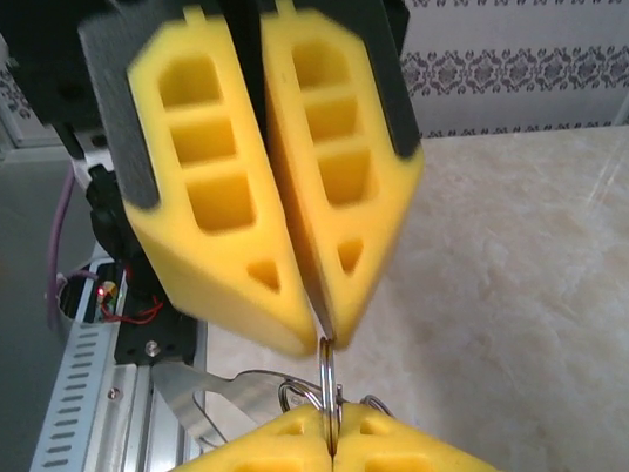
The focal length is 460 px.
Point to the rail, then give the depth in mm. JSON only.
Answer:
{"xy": [65, 422], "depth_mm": 378}

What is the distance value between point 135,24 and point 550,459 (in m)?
0.405

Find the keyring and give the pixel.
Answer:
(327, 381)

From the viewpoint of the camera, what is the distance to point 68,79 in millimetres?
113

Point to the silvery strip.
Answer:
[227, 383]

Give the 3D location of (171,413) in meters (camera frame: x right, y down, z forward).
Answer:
(-0.118, 0.148, 0.381)

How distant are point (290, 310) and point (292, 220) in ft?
0.072

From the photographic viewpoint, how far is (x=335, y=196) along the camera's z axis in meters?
0.093

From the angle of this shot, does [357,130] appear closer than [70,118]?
Yes

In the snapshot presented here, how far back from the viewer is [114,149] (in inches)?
3.18

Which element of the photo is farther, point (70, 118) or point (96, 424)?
point (96, 424)

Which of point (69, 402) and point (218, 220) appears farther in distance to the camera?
point (69, 402)

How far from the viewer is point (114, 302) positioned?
469mm

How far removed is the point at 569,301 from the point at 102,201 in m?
0.455

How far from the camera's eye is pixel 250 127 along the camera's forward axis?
85 mm

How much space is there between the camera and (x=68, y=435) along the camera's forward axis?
1.213 ft

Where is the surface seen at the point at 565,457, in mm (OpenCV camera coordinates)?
(200, 176, 350)

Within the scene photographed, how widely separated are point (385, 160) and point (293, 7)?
36 millimetres

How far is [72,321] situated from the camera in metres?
0.454

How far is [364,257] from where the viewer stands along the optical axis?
0.083m
